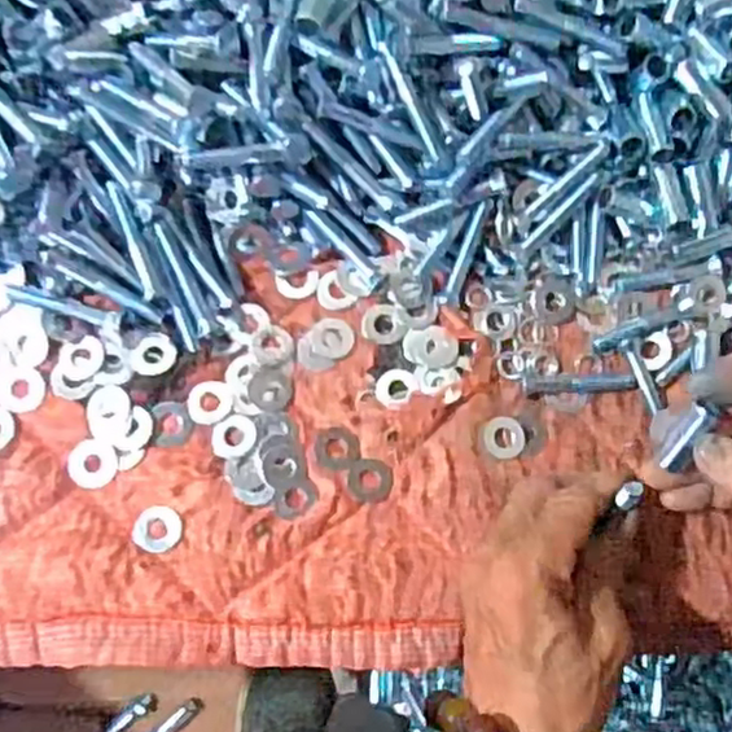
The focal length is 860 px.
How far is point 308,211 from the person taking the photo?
0.444 metres

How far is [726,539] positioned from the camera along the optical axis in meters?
0.408

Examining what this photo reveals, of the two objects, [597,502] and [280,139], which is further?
[280,139]

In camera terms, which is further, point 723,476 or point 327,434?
point 327,434

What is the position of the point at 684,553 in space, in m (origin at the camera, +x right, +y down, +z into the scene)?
(0.159, 0.094, 0.407)

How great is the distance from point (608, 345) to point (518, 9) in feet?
0.538

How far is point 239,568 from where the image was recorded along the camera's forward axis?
16.33 inches

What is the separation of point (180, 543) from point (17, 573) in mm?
73

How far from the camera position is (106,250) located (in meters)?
0.436

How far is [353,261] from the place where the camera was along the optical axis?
445 millimetres

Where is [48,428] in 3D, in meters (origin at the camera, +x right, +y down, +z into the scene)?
(-0.148, 0.031, 0.440)

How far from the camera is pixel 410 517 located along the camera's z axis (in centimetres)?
41.6

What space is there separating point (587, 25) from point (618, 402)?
0.602 feet

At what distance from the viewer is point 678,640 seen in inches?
16.02

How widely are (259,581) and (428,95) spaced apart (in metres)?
0.245

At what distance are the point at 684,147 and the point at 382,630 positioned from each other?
0.909 feet

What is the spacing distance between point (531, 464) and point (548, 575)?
86 millimetres

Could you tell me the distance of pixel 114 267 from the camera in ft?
1.431

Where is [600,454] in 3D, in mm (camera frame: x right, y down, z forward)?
(119, 45, 422)

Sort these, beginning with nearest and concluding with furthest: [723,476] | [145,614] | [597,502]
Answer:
1. [723,476]
2. [597,502]
3. [145,614]

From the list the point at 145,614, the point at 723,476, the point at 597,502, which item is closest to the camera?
the point at 723,476

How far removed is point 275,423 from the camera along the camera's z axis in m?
0.434
